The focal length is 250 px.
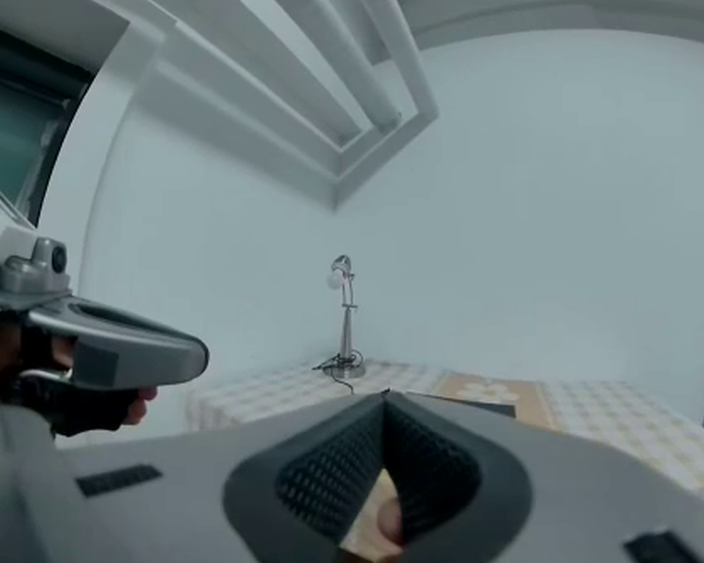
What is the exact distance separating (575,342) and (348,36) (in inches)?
52.50

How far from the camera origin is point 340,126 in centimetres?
118.4

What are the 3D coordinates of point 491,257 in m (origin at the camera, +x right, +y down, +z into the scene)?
(0.510, -0.084, 0.839)

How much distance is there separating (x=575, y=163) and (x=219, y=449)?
3.844 ft

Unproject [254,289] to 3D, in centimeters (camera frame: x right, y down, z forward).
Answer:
(-34.1, 3.1, 86.8)

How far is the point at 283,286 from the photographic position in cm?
97.4

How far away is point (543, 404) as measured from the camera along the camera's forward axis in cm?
53.0

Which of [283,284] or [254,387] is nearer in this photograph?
[254,387]

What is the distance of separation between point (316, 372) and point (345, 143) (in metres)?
1.128

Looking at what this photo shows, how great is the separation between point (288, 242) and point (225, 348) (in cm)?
46.1

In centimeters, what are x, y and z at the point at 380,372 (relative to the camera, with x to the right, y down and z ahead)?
(10.3, 34.2, 91.9)

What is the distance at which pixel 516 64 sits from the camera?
795 mm

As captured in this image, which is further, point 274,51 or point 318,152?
point 318,152

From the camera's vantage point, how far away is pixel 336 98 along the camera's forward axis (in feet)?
3.331

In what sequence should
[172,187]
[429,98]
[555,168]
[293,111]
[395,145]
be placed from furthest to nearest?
[395,145] → [293,111] → [429,98] → [555,168] → [172,187]

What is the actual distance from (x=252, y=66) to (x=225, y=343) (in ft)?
3.359

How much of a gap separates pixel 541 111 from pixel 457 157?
0.424 meters

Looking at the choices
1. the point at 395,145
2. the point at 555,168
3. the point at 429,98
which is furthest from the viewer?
the point at 395,145

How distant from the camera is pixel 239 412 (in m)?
0.537

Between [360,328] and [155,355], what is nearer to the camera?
[155,355]

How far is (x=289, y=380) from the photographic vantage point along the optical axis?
0.792 m

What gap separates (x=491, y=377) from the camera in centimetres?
79.6

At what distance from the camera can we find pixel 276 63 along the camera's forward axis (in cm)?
79.5
